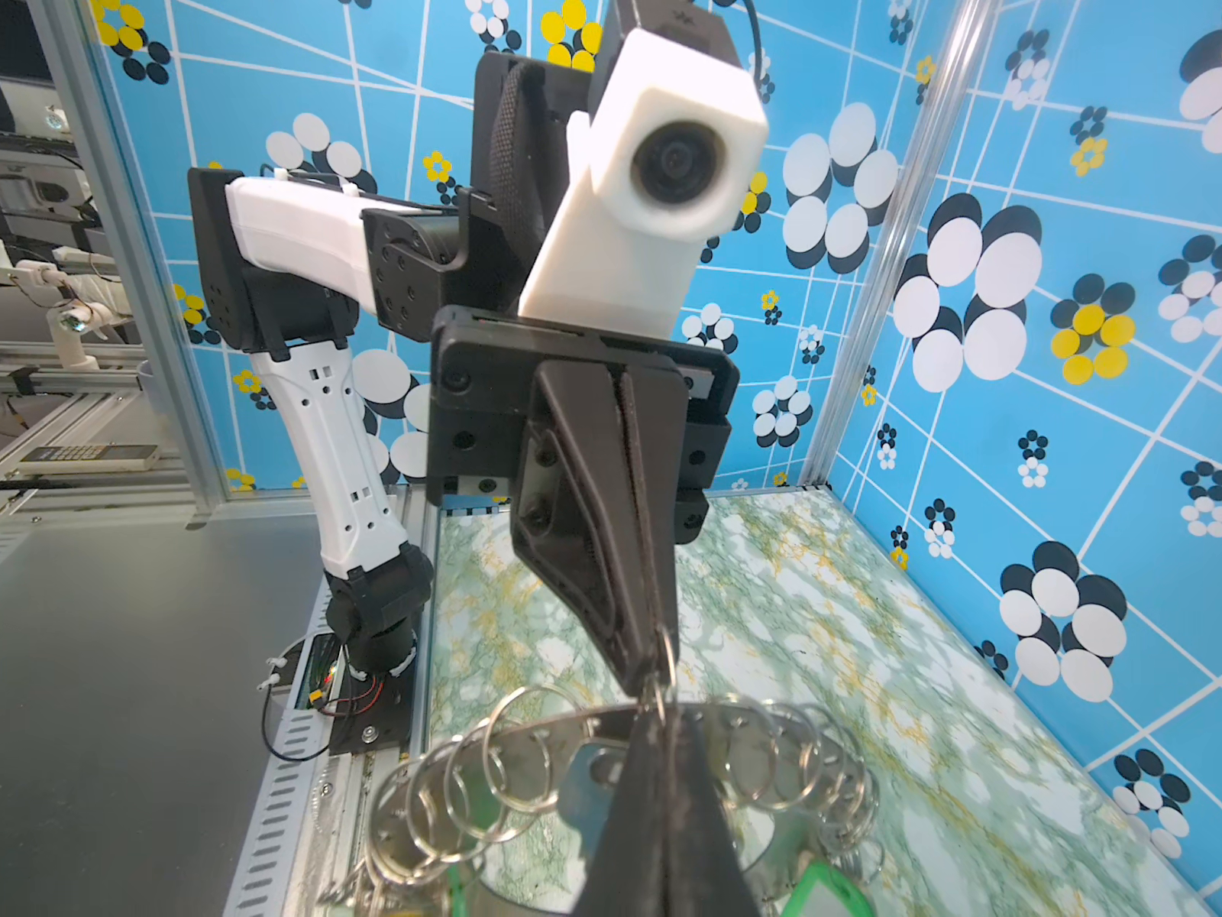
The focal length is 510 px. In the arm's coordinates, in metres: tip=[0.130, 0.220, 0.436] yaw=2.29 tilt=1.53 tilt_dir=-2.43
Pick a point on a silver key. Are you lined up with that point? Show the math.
Silver key: at (588, 788)
Where the gripper would land, going straight down: (653, 737)
Gap right in the image ~ -0.012 m
Gap up in the image ~ -0.018 m
Image right, in the arm's axes = (cos(yaw), sin(yaw)) = (cos(2.29), sin(2.29)) = (-0.659, 0.752)
Image up, in the arm's axes = (-sin(yaw), cos(yaw)) = (-0.752, -0.659)
Move = gap right * image right + gap up * image up = -0.012 * (-0.659, 0.752) + (-0.018) * (-0.752, -0.659) = (0.021, 0.003) m
Target = tip + move = (0.130, 0.220) + (0.021, 0.003) = (0.151, 0.223) m
Distance to move = sqrt(0.021**2 + 0.003**2) = 0.021 m
Lined up (within 0.02 m)? 0.021 >= 0.02, so no
